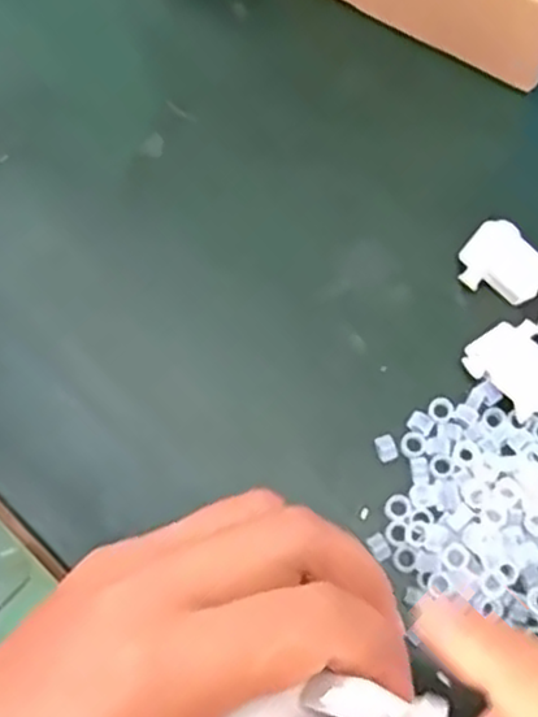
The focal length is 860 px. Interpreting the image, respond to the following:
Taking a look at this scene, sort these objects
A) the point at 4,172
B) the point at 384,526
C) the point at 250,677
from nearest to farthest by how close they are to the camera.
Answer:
1. the point at 250,677
2. the point at 384,526
3. the point at 4,172

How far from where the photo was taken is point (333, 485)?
30.2 centimetres

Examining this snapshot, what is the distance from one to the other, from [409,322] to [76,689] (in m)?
0.171

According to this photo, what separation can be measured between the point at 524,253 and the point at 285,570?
160 millimetres

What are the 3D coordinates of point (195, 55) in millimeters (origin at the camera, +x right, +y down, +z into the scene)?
(-29, -125, 357)

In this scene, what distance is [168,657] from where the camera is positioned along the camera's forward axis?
21.0 centimetres

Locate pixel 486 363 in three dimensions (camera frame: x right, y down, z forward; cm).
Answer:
(7.9, 0.2, 30.4)

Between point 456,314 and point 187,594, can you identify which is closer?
point 187,594

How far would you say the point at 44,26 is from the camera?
362mm

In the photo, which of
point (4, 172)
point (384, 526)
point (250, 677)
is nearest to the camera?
point (250, 677)

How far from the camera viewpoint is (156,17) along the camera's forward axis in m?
0.363

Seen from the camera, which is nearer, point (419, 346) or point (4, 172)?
point (419, 346)

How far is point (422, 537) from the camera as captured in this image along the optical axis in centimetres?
28.6

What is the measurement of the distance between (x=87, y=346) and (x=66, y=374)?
0.013 meters

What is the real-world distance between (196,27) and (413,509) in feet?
0.714

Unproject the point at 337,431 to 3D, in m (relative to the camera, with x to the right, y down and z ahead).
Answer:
(0.025, 0.026, 0.309)

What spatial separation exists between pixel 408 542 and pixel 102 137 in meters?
0.196

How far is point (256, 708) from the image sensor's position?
0.222 metres

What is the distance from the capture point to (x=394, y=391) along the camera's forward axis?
1.017 feet

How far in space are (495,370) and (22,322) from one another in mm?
173

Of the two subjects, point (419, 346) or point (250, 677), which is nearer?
point (250, 677)

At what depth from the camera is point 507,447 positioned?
292 mm

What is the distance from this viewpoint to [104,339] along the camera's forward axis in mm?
329
